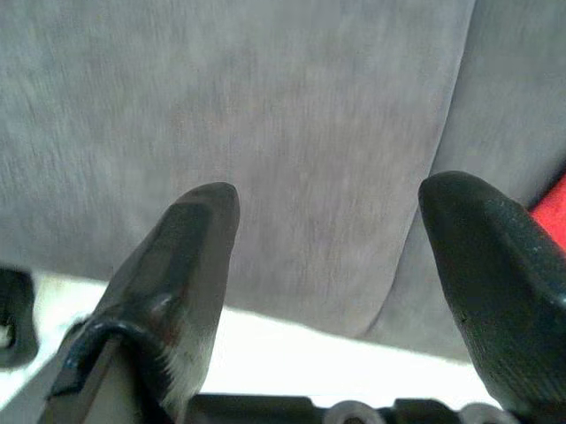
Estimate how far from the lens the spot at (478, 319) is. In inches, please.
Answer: 2.8 in, roughly.
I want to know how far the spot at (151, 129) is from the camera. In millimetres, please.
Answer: That's 209 mm.
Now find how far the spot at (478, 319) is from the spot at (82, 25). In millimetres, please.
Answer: Roughly 228 mm in a straight line.
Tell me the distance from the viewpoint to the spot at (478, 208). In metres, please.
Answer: Estimated at 0.074 m.
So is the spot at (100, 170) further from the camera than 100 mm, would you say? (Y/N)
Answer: Y
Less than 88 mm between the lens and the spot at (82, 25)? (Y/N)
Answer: N
